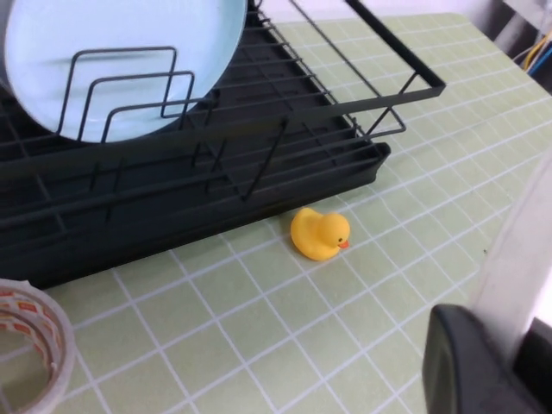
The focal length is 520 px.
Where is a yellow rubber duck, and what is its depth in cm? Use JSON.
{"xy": [319, 235], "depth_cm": 45.6}
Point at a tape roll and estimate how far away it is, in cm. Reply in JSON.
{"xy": [29, 312], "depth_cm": 32.5}
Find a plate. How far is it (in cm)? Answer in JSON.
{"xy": [45, 32], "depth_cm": 36.6}
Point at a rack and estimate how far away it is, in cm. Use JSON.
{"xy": [221, 189], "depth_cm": 45.4}
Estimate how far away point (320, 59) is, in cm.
71.9
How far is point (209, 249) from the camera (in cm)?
43.7
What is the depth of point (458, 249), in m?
0.561
